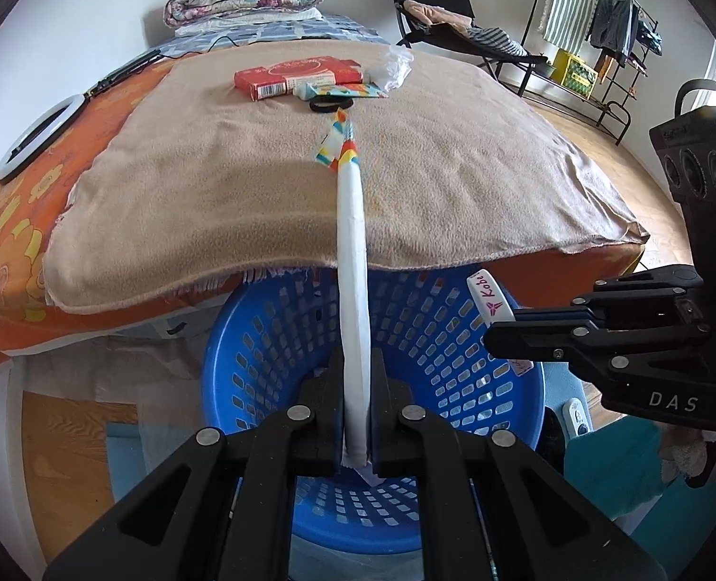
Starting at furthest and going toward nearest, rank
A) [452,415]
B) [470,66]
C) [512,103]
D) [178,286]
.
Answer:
[470,66]
[512,103]
[452,415]
[178,286]

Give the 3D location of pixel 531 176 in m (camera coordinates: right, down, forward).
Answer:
(0.174, -0.113, 0.239)

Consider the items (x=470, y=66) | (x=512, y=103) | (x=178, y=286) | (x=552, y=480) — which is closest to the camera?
(x=552, y=480)

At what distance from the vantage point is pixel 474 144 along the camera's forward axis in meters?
0.239

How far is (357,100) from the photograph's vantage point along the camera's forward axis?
0.255 m

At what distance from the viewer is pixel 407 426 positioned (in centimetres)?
7.2

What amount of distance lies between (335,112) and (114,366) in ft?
1.697

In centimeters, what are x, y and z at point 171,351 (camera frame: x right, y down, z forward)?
(-29.9, 10.0, 39.4)

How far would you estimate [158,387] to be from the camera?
0.359m

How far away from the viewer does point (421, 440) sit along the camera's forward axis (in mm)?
67

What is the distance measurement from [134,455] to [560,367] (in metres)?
0.756

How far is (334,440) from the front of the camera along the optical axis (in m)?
0.069

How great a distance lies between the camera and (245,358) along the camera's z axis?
0.218 meters

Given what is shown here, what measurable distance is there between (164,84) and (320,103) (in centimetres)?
27.4

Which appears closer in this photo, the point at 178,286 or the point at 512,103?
the point at 178,286

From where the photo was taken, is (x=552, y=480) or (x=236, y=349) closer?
(x=552, y=480)

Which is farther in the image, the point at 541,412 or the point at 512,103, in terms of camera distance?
the point at 512,103

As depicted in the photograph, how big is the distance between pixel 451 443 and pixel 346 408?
36 mm

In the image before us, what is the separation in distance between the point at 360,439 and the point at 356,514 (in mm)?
148

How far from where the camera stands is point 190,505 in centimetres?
4.0

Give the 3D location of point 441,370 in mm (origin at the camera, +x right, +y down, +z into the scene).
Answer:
(99, 96, 330)

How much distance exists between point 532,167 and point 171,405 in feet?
1.843

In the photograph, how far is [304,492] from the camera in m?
0.192
